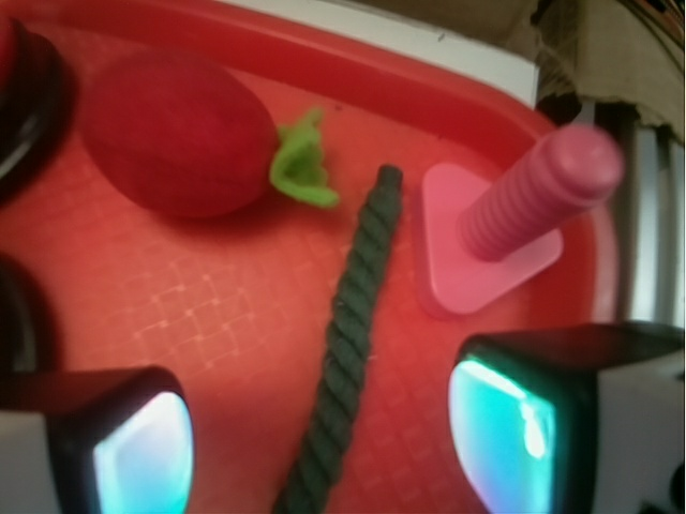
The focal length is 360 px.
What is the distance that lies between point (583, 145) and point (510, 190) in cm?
1.9

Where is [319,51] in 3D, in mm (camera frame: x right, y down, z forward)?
(-2, -77, 127)

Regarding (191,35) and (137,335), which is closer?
(137,335)

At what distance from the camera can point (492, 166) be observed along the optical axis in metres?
0.13

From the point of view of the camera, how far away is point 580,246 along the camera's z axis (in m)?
0.11

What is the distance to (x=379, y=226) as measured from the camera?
0.388 ft

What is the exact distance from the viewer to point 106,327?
10.7cm

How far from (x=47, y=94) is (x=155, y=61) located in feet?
0.21

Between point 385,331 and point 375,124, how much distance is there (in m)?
0.08

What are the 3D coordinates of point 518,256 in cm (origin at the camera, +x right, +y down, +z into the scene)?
(5.9, -0.2, 10.7)

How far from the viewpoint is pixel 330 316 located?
11.2cm

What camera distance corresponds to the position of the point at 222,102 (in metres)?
0.09

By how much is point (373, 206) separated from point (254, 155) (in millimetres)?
46

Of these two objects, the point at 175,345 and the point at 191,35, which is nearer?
the point at 175,345

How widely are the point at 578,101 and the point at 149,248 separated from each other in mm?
184

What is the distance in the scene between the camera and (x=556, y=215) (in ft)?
0.25

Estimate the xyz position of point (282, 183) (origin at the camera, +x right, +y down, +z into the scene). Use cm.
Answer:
(-1.2, -2.1, 9.5)

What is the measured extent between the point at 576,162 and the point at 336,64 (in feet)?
0.31

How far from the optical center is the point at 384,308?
11.3 cm

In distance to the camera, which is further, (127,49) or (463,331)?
(127,49)

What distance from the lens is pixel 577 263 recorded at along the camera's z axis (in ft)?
0.35
